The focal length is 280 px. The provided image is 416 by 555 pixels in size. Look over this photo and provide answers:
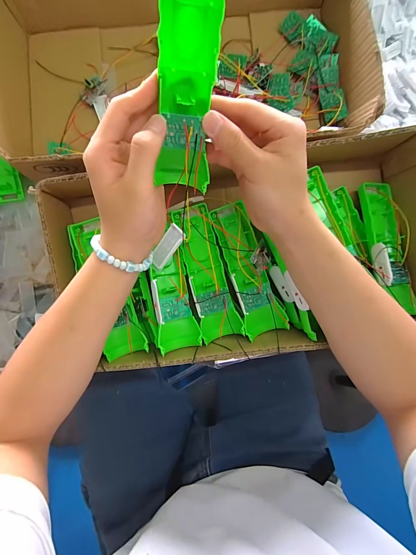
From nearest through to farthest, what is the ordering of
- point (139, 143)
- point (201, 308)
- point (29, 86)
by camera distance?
point (139, 143)
point (201, 308)
point (29, 86)

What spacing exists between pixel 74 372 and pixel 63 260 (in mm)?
123

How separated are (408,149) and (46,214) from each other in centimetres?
40.1

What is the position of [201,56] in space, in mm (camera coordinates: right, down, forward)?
(-5, -161, 205)

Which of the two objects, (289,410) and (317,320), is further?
(289,410)

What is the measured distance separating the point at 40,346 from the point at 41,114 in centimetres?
30.7

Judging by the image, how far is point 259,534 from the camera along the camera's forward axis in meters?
0.286

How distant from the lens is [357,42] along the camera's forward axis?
32.9 centimetres

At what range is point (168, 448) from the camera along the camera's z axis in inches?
19.03

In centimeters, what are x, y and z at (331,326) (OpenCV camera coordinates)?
(12.5, 5.0, 28.8)

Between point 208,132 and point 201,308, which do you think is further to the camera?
point 201,308

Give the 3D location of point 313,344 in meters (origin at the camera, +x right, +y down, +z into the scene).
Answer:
(0.120, 0.076, 0.321)

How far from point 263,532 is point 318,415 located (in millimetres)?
303

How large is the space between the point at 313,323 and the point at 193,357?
139 mm

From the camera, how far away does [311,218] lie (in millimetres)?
250

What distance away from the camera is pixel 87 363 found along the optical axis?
11.41 inches

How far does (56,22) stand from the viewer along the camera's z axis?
36.9 cm

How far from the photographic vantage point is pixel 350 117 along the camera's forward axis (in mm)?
342

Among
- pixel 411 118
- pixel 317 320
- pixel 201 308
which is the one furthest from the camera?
pixel 411 118

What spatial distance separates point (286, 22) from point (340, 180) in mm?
217

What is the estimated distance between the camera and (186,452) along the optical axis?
0.484 meters

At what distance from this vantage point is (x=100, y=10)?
0.366 m

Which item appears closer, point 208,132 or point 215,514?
point 208,132
